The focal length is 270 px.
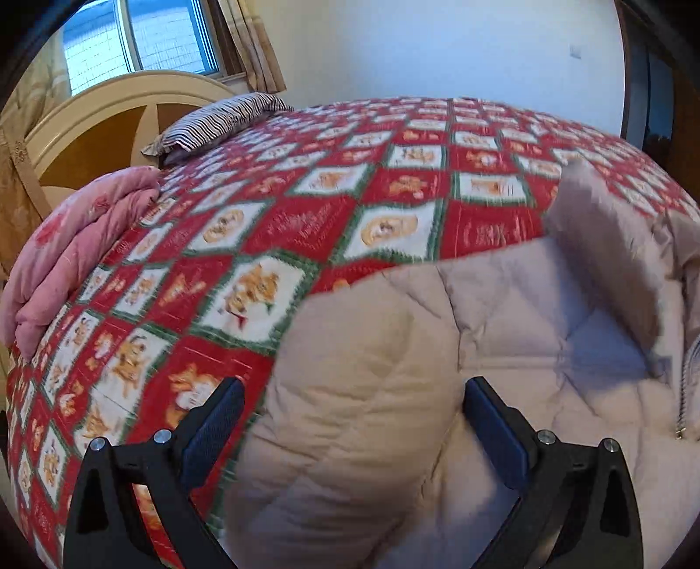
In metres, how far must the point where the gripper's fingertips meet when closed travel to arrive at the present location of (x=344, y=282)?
0.09

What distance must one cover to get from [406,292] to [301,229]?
0.466 feet

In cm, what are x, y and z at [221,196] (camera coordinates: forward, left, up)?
(37.1, 20.6, 15.9)

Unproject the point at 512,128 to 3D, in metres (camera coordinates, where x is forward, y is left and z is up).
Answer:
(0.442, -0.364, 0.382)

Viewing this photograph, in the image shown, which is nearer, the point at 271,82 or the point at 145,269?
the point at 145,269

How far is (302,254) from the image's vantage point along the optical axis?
0.23 metres

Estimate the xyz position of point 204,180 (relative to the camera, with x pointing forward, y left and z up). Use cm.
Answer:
(48.7, 32.2, 25.5)

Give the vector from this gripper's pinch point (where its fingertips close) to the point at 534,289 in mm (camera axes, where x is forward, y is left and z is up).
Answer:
(0, -106, 40)

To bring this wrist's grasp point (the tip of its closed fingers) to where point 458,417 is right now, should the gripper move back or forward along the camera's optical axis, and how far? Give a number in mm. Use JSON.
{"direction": "back", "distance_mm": 27}

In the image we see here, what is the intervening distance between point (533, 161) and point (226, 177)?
53.9cm

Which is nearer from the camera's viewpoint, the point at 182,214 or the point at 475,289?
the point at 475,289

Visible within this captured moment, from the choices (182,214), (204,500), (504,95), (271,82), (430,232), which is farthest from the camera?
(271,82)

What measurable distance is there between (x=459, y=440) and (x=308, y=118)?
3.068 ft

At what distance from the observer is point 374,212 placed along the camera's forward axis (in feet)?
0.86

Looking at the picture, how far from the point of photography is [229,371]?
0.16m

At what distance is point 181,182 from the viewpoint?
55.3 centimetres

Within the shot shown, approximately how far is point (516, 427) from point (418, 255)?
160 mm

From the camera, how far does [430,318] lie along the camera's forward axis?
141 millimetres

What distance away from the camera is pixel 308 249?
0.23 metres

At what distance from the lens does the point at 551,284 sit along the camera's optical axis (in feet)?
0.42

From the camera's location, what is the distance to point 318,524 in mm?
74

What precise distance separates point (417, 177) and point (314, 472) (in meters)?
0.32

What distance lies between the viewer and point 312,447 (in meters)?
0.09

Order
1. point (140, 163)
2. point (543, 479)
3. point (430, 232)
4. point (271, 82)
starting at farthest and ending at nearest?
point (271, 82), point (140, 163), point (430, 232), point (543, 479)

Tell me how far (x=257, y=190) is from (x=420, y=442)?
36.9 cm

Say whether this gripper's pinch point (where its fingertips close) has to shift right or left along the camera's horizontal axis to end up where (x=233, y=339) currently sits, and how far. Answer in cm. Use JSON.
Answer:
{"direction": "left", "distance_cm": 8.5}

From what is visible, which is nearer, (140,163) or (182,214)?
(182,214)
